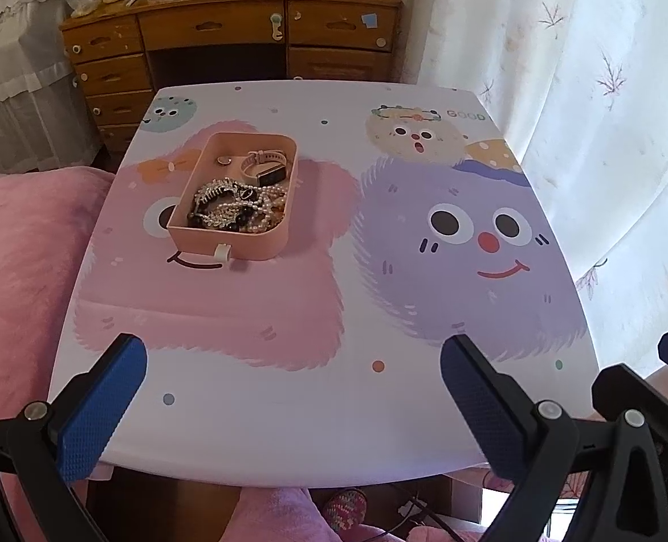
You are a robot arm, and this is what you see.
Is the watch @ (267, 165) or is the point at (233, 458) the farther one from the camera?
the watch @ (267, 165)
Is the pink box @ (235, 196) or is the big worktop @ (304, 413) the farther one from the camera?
the pink box
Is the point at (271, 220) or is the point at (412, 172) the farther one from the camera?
the point at (412, 172)
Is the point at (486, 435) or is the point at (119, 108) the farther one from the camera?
the point at (119, 108)
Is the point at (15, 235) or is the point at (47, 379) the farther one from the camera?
the point at (15, 235)
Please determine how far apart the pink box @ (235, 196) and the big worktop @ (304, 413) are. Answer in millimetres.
about 277mm
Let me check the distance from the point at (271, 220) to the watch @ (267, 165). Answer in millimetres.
about 113mm
